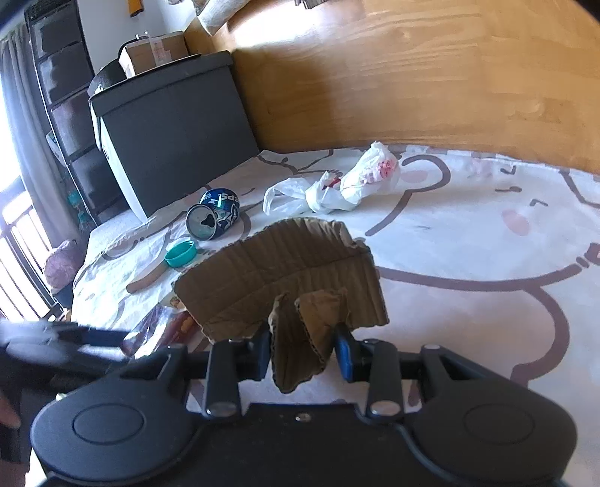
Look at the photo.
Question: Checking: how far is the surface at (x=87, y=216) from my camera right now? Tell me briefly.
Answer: About 50.4 inches from the camera.

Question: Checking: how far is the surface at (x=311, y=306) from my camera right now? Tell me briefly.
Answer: About 4.9 inches from the camera.

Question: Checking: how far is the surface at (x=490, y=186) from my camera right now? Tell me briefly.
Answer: About 11.1 inches from the camera.

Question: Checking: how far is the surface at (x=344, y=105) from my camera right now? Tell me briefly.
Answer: About 18.4 inches from the camera.

